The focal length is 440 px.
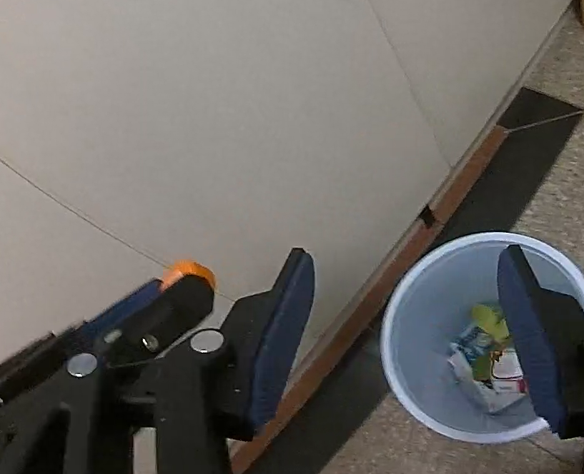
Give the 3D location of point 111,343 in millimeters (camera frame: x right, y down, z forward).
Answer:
(-57, 35, 127)

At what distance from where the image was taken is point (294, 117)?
1.578 ft

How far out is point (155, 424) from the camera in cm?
7.0

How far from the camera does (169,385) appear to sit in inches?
3.10

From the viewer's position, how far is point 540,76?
782mm

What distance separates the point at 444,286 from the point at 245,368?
51.6 centimetres

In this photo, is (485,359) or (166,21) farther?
(485,359)

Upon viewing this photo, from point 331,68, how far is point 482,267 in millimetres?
317

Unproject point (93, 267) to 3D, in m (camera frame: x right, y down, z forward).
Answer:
(-0.209, 0.040, 0.431)

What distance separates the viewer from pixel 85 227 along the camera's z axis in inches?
15.83

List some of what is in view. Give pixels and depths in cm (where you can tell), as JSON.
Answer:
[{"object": "trash", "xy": [486, 359], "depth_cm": 61.7}, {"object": "orange cap", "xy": [189, 269]}, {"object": "cream cabinet", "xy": [232, 48], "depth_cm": 39.2}]

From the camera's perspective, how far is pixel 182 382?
0.080 meters

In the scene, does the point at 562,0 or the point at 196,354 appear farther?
the point at 562,0

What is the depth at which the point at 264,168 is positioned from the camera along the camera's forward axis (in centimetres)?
49.6

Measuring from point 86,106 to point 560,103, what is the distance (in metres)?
0.836

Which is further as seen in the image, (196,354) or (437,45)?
(437,45)

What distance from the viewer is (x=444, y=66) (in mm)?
584

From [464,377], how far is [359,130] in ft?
1.336
